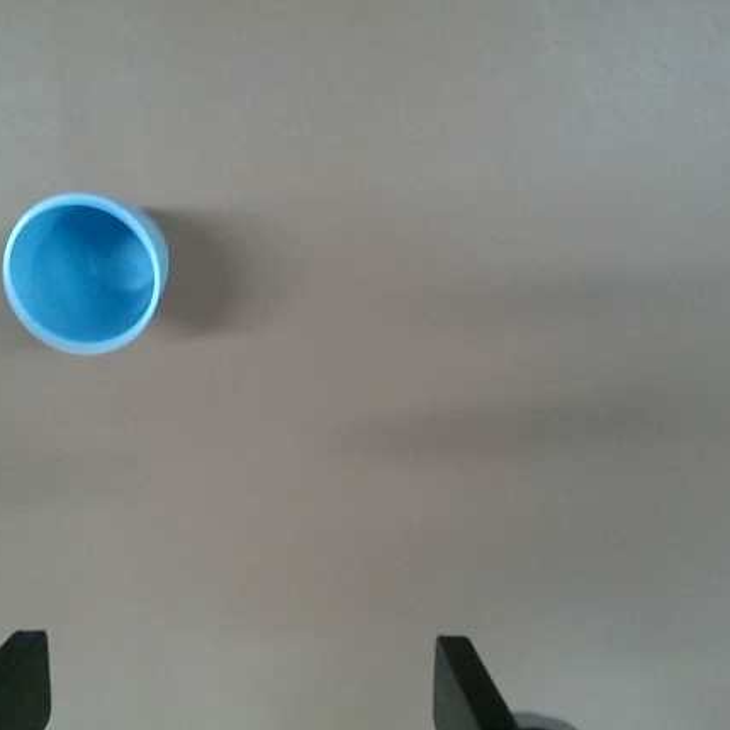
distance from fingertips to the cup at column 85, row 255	33 centimetres
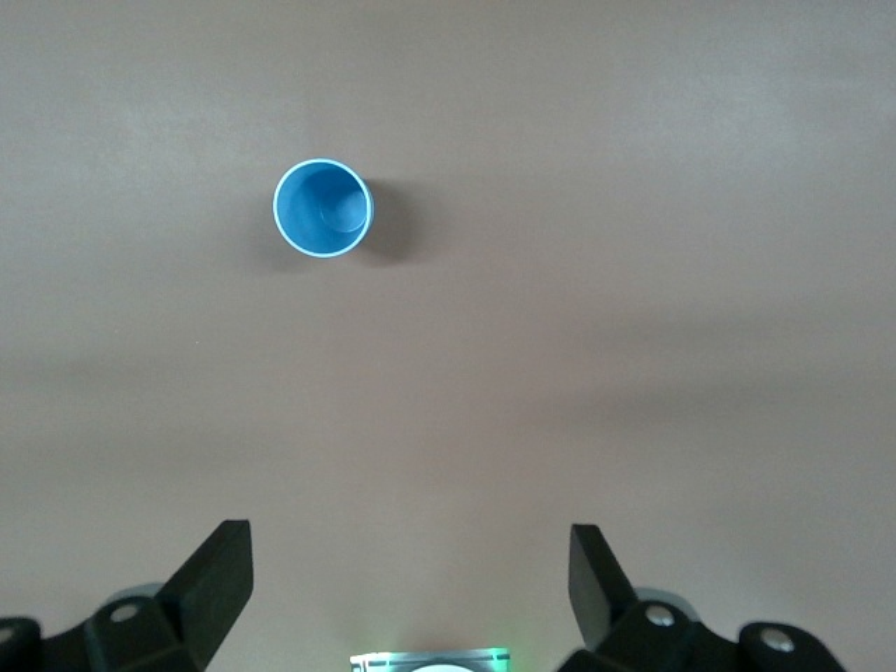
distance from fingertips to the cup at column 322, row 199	43 centimetres
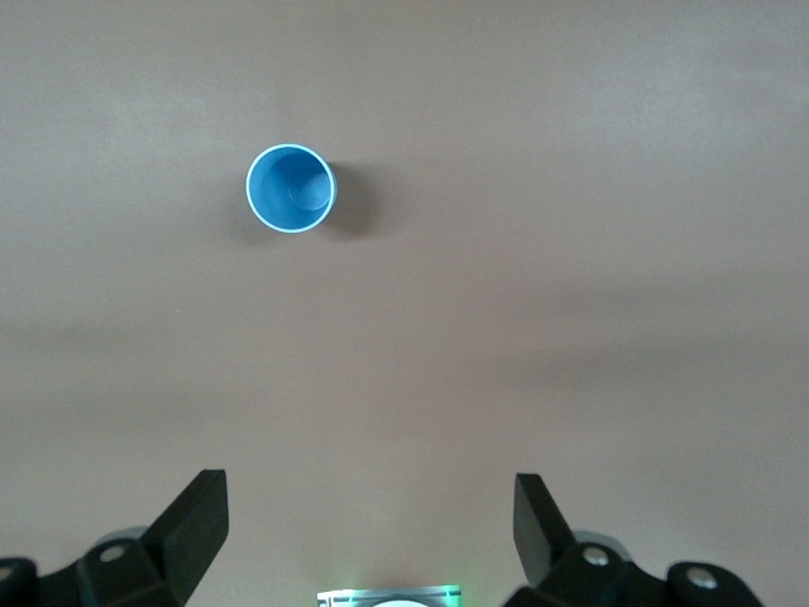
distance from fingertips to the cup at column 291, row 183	43 centimetres
